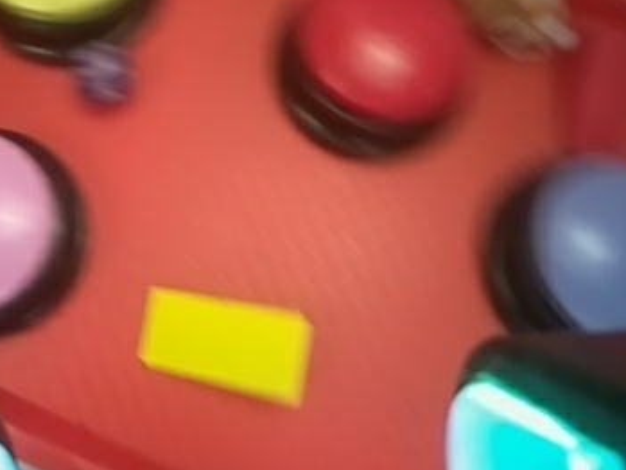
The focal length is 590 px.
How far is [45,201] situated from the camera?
0.209 m

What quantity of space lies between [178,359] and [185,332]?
0.011 meters

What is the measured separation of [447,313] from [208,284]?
3.97 inches

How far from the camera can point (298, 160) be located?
0.258m

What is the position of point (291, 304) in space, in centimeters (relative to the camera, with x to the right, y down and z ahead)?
(-0.9, 2.8, 24.6)

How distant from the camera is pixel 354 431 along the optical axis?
0.241 meters

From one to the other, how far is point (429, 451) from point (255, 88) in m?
0.169

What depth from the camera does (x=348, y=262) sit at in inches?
9.99

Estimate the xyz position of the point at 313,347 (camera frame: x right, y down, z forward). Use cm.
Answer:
(0.0, 4.6, 24.4)

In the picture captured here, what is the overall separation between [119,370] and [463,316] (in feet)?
0.473

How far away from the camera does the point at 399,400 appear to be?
0.807 feet

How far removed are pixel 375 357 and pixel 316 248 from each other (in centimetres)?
5.1

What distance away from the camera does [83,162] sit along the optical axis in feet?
0.796

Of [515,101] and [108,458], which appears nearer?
[108,458]

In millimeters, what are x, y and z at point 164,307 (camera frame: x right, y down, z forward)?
(-58, 29, 229)

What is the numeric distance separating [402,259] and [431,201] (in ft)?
0.096

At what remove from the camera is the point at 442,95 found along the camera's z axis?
0.247 m

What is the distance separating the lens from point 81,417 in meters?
0.224

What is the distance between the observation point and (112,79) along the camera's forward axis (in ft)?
0.743
